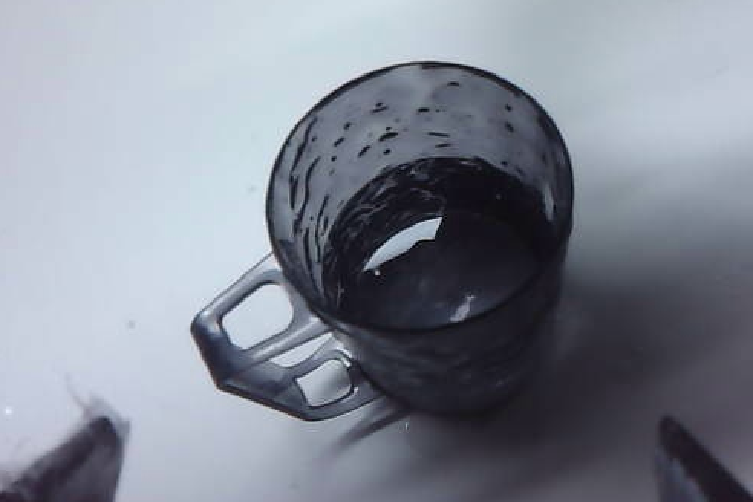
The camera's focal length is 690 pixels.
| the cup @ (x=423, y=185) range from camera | 23.7 cm. |
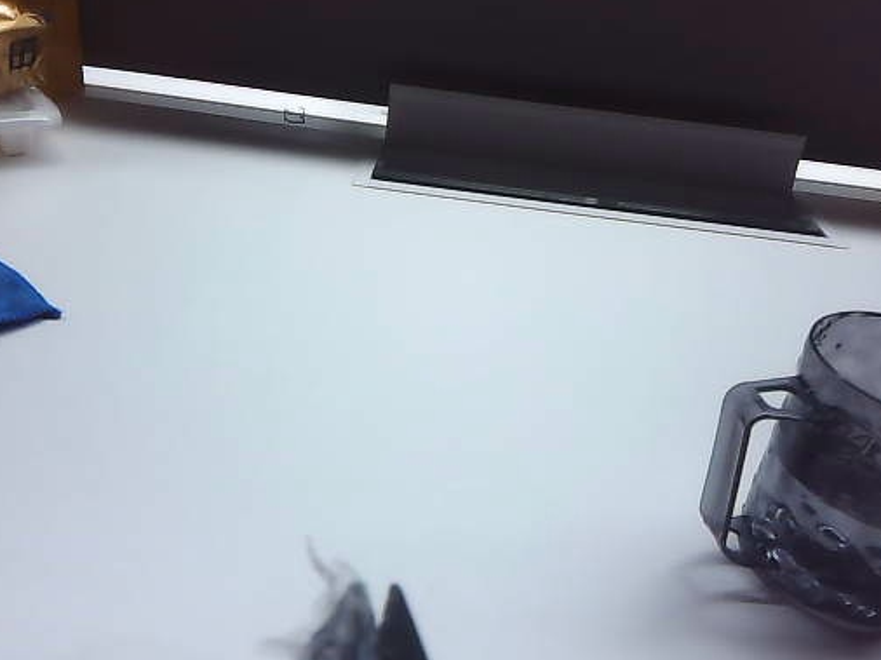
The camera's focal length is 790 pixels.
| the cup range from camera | 27.0 cm. |
